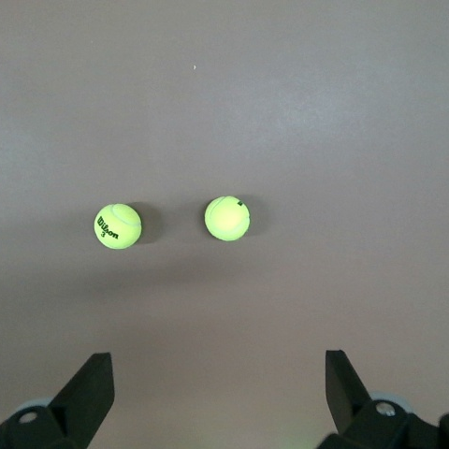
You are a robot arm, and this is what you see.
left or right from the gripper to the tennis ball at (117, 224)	Left
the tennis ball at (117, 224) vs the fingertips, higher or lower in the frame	Higher
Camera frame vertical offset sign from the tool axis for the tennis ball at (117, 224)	Up
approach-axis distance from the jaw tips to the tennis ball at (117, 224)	14.3 inches
